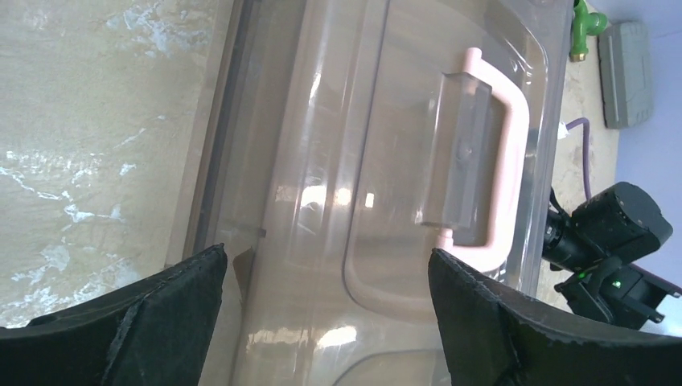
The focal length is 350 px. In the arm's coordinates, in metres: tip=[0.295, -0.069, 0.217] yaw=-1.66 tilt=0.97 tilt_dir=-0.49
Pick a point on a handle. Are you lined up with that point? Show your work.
Handle: at (507, 161)
Where the gripper would land if lowered straight down: (227, 224)
Gap right in the picture ≈ 0.112 m
Gap up in the picture ≈ 0.046 m
Picture right, in the arm's axes = (cos(yaw), sin(yaw)) = (cos(-1.66), sin(-1.66)) = (-0.089, -0.996)
Picture up, in the arm's axes = (-sin(yaw), cos(yaw)) = (0.996, -0.089)
Move = gap right · picture right + gap up · picture up = 0.112 · (-0.089, -0.996) + 0.046 · (0.996, -0.089) = (0.036, -0.116) m
Target = tip + move = (0.295, -0.069) + (0.036, -0.116) = (0.331, -0.185) m
Length of the move = √(0.036² + (-0.116)²) = 0.121 m
Lined up (within 0.02 m)? 0.121 ≥ 0.02, so no
